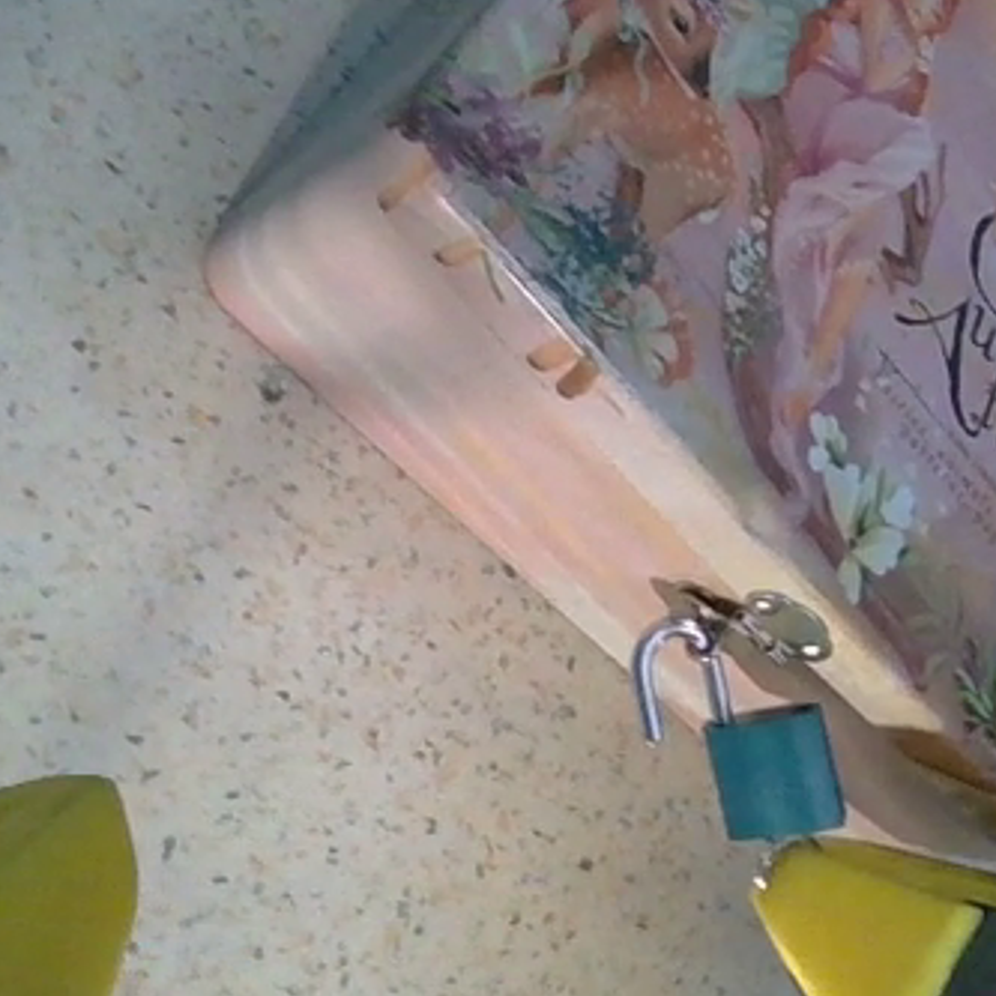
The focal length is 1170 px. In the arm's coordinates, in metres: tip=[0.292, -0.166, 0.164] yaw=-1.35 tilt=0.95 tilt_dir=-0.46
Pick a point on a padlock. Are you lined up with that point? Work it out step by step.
Padlock: at (773, 767)
Where the gripper would land if lowered vertically: (21, 741)
Error right in the image ≈ 0.121 m
Error up in the image ≈ -0.006 m
Image right, in the arm's axes = (cos(yaw), sin(yaw)) = (cos(-1.35), sin(-1.35)) = (0.219, -0.976)
Image up, in the arm's axes = (-sin(yaw), cos(yaw)) = (0.976, 0.219)
Move = error right · image right + error up · image up = 0.121 · (0.219, -0.976) + (-0.006) · (0.976, 0.219) = (0.021, -0.119) m
Goal = tip + move = (0.292, -0.166) + (0.021, -0.119) = (0.313, -0.285) m
Distance to move = √(0.021² + (-0.119)²) = 0.121 m
Lined up (within 0.02 m)? 0.121 ≥ 0.02, so no
